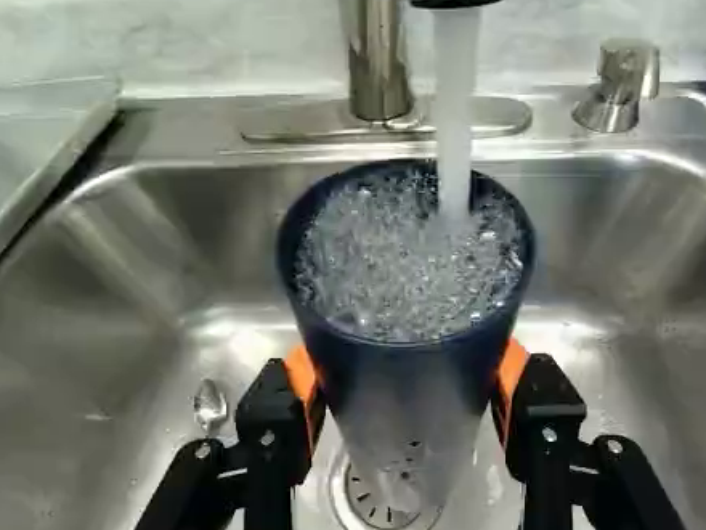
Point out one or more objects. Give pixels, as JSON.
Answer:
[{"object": "dark blue cup", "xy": [414, 384]}]

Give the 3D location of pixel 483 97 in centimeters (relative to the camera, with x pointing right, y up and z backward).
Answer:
(12.2, 15.7, -34.7)

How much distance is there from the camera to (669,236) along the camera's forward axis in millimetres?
286

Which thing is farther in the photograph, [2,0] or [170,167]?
[2,0]

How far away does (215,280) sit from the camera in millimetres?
450

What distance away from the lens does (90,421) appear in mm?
354

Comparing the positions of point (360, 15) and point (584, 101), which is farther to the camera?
point (584, 101)

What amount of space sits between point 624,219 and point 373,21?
0.26 m

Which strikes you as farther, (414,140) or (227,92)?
(227,92)

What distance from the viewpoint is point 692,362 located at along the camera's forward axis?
28.0cm

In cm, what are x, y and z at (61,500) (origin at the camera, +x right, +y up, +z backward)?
(-22.7, -18.5, -32.5)

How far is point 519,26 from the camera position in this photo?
33.6 cm

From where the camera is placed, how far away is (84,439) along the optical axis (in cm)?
34.9

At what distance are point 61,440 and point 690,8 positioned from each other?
645 mm

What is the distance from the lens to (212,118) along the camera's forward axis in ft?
1.28

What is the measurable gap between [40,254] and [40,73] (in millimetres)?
238

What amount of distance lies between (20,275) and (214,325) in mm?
189

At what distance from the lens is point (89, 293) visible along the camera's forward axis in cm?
36.5
